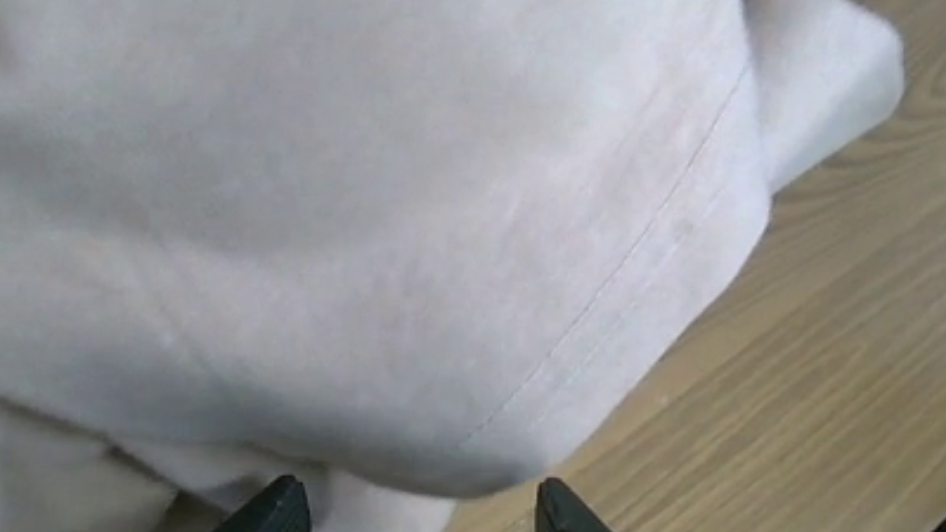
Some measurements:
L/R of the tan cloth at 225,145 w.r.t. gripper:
left
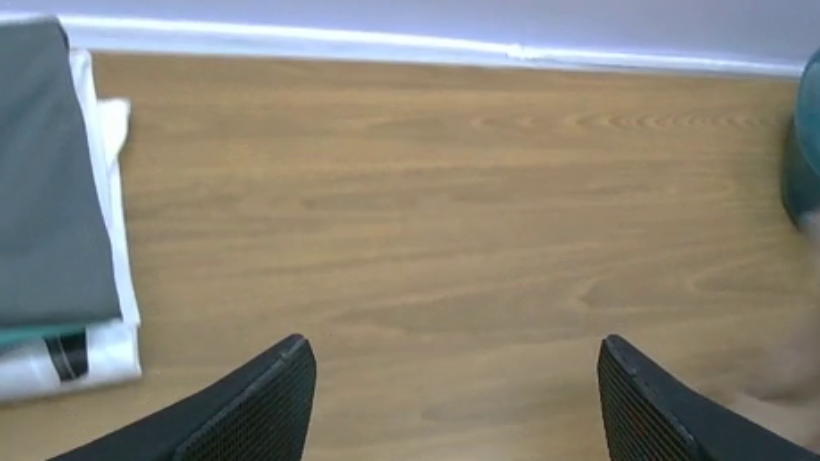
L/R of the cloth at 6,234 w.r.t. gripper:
left
